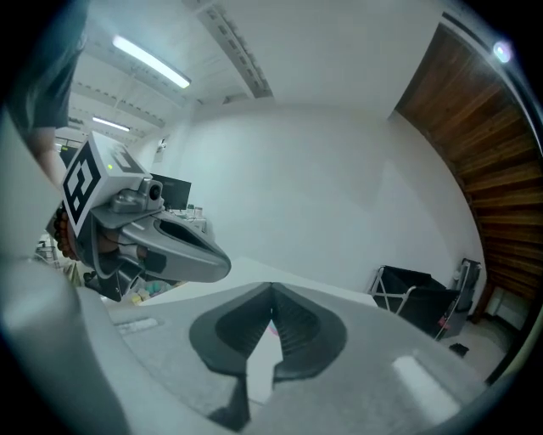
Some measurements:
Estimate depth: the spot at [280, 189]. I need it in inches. roughly 54.0 in
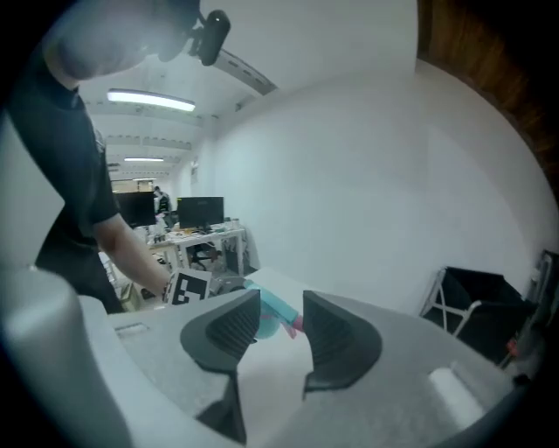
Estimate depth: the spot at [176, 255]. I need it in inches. roughly 50.1 in
